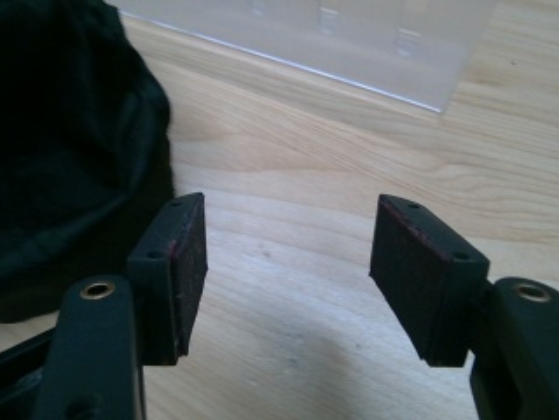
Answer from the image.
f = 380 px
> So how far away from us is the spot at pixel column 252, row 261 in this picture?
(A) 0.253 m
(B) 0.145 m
(B) 0.145 m
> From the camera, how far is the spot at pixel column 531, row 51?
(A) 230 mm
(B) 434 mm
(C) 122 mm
(A) 230 mm
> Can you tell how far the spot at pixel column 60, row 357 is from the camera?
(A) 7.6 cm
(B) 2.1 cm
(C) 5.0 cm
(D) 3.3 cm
(C) 5.0 cm
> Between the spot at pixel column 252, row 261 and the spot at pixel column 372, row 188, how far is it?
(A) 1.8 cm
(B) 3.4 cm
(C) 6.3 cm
(C) 6.3 cm
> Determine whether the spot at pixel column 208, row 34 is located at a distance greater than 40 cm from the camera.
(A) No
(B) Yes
(A) No
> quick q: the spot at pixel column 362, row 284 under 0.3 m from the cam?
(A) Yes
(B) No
(A) Yes
